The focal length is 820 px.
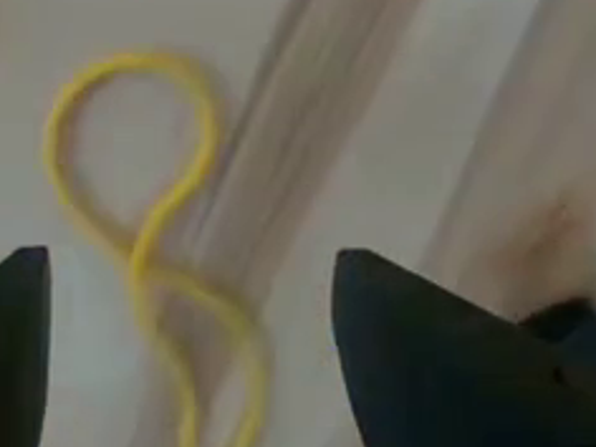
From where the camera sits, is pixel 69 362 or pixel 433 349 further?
pixel 69 362

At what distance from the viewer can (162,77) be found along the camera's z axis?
137 mm

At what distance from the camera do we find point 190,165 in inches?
5.73

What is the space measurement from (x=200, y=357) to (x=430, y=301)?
0.081m

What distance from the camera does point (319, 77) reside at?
5.72 inches

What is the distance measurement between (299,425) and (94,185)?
7.0 centimetres

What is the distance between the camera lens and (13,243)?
0.143m

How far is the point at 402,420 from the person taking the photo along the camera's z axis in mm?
92

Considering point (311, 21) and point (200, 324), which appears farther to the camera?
point (200, 324)

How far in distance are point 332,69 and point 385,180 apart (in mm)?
25

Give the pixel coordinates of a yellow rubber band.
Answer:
[165,274]

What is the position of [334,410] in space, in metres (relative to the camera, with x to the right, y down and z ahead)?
(0.006, 0.038, 0.180)

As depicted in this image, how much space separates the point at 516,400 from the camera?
73mm

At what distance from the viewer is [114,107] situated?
13.7 cm

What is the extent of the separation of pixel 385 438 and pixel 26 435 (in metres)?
0.039

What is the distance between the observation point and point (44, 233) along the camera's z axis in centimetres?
14.4

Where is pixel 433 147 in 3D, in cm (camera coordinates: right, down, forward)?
(2.4, -1.4, 15.8)

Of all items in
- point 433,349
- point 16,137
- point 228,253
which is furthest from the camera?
point 228,253
